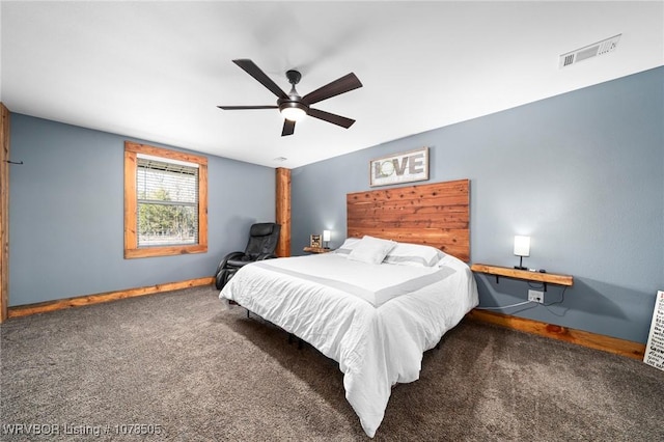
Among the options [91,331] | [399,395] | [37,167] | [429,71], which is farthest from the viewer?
[37,167]

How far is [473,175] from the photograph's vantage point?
2.96m

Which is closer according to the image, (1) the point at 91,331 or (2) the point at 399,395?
(2) the point at 399,395

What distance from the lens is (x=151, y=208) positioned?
154 inches

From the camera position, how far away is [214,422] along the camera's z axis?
1.37 meters

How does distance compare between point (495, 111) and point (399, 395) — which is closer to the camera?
point (399, 395)

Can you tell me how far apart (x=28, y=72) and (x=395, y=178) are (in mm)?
4025

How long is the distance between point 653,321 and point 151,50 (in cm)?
456

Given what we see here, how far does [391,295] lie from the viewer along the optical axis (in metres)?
1.67

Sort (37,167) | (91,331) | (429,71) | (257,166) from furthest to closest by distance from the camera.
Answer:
(257,166) > (37,167) > (91,331) > (429,71)

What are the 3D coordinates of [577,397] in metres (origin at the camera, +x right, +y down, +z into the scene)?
(1.63, 1.17, 1.58)

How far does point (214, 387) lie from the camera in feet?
5.46

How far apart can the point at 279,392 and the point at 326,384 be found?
1.08ft

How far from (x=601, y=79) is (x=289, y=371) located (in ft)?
12.3

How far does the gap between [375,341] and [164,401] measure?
55.4 inches

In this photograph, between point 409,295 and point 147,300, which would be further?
point 147,300

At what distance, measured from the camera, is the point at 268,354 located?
2.09 m

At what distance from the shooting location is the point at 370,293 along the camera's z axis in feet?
5.40

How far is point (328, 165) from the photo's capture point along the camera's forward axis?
4.77 meters

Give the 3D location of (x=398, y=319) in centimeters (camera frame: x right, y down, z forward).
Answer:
(43, 63, 154)

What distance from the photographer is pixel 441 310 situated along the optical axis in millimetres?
1952

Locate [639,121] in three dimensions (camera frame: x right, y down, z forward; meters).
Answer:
(2.68, -0.86, 2.08)

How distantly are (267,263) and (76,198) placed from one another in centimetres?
283
